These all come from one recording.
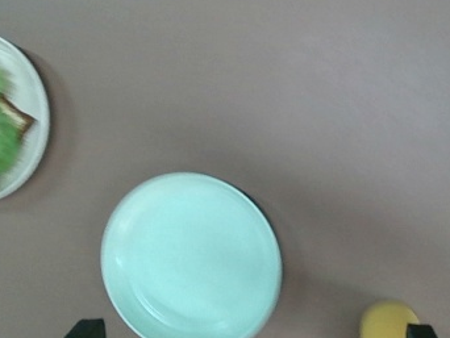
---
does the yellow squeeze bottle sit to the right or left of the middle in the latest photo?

right

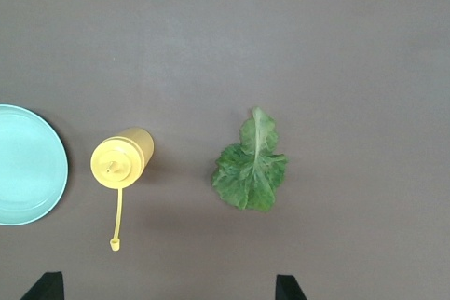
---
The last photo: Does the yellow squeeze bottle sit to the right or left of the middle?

left

